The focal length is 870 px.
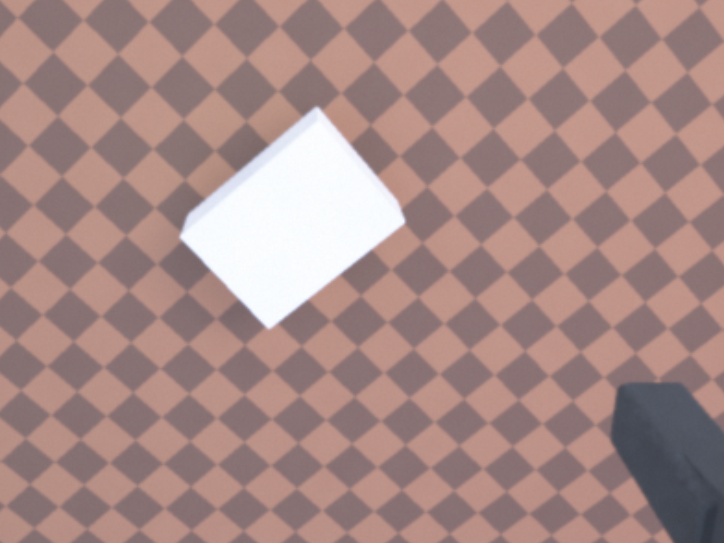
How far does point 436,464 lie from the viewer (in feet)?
1.168

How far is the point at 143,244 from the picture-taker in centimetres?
31.2

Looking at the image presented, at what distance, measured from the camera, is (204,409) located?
33.9cm

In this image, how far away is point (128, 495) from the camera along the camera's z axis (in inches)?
13.83

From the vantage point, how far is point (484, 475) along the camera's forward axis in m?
0.359

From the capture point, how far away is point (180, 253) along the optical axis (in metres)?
0.314

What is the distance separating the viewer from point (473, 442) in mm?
353

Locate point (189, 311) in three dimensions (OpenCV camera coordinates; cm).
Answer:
(-6.5, 1.5, 32.3)

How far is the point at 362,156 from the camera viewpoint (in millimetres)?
305

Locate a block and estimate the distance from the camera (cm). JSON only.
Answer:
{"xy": [292, 218], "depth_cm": 28.8}
